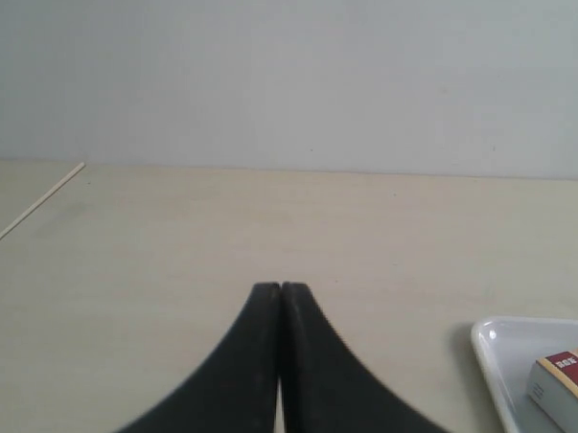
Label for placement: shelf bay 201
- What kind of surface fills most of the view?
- It is a flat, light tan, wood-toned tabletop.
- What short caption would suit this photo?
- Gripper over a mostly empty table
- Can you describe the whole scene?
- Dark gripper fingers reach in from the bottom over a wide, light wood-toned surface with a plain pale wall behind it. At the lower right, a white tray holds a small box with a dark red top. A thin, light strip runs along the left side, and most of the surface is bare.
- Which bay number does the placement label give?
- Bay 201
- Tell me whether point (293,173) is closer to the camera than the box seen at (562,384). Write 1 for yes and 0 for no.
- 0
